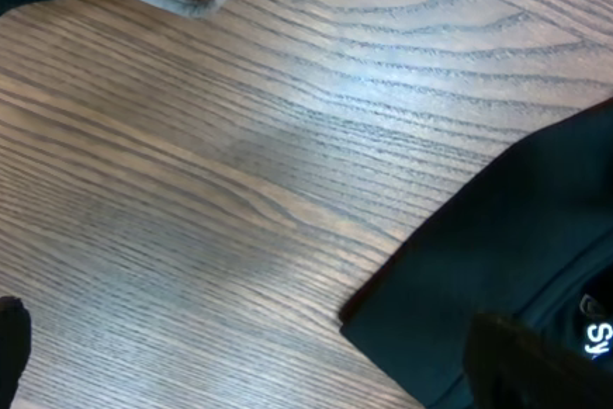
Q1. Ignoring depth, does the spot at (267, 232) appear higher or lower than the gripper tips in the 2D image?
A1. higher

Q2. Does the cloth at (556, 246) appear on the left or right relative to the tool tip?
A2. right

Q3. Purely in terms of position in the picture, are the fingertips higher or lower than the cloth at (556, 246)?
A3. lower

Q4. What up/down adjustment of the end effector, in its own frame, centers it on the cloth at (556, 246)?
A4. 6.6 cm down

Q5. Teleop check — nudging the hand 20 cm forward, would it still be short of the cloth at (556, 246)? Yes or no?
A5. no

